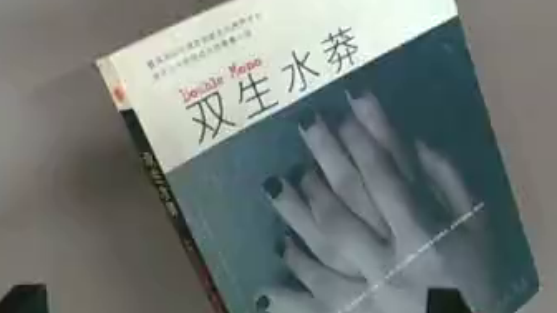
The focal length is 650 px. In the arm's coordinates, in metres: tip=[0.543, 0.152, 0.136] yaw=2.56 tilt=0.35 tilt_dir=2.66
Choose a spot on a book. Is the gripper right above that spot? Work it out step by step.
Book: pixel (307, 120)
Where the gripper would land: (170, 197)
Error right in the picture ≈ 0.062 m
Error up in the picture ≈ 0.025 m
Picture right, in the arm's axes = (cos(yaw), sin(yaw)) = (cos(2.56), sin(2.56)) = (-0.836, 0.549)
Picture up, in the arm's axes = (-sin(yaw), cos(yaw)) = (-0.549, -0.836)
Move = error right × picture right + error up × picture up = 0.062 × (-0.836, 0.549) + 0.025 × (-0.549, -0.836) = (-0.066, 0.013) m
Goal = tip + move = (0.543, 0.152) + (-0.066, 0.013) = (0.477, 0.165) m
Length of the move = √((-0.066)² + 0.013²) = 0.067 m
Lined up (within 0.02 m)? 0.067 ≥ 0.02, so no
